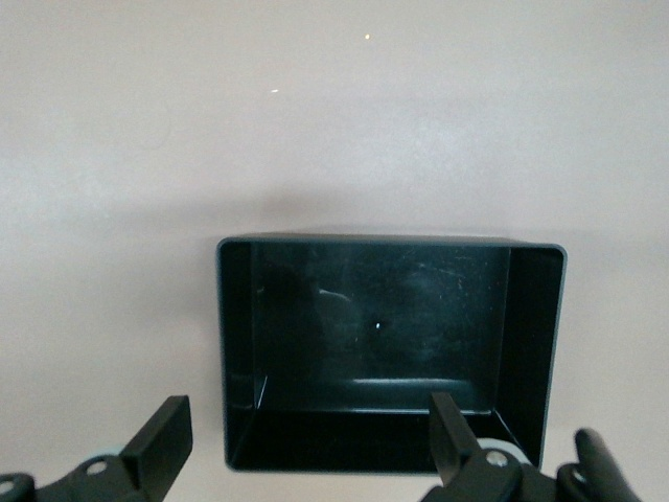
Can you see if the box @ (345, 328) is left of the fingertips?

nope

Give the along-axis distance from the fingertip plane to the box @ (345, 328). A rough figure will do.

32 cm

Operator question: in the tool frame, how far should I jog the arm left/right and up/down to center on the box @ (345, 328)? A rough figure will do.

2 cm to the right, then 7 cm down

